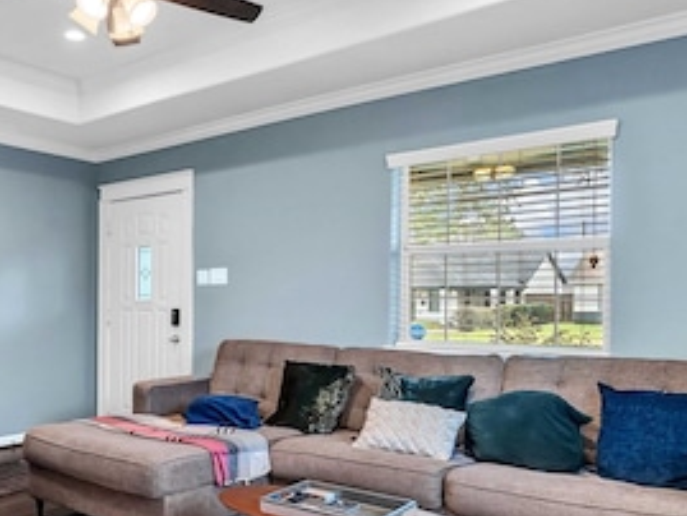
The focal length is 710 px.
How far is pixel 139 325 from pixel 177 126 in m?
1.64

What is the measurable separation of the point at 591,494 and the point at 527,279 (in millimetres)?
1463

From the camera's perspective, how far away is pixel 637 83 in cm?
385

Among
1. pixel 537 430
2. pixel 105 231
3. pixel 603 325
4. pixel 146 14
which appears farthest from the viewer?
pixel 105 231

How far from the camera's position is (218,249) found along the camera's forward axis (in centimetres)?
520

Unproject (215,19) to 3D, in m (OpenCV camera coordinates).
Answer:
(-0.74, -1.33, 3.99)

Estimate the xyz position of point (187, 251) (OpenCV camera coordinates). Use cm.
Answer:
(-123, -5, 535)

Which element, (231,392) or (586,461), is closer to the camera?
(586,461)

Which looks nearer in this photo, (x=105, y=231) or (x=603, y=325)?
(x=603, y=325)

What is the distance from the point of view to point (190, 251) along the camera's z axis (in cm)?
534

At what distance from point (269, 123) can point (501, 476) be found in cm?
297

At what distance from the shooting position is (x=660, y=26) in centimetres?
377

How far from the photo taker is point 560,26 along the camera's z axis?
376 centimetres

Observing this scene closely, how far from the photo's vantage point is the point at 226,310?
5.13 m

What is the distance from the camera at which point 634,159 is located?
3.83 metres

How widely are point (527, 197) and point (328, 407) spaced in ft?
5.14

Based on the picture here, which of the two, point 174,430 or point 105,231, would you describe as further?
point 105,231

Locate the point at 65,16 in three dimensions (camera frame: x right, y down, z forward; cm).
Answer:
(-158, -136, 386)

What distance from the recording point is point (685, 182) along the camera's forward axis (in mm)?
3719

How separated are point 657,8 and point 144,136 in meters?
3.54

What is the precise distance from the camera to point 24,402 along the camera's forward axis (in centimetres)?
525

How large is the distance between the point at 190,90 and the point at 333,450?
245 cm

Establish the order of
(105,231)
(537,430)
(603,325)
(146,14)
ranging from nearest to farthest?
1. (146,14)
2. (537,430)
3. (603,325)
4. (105,231)
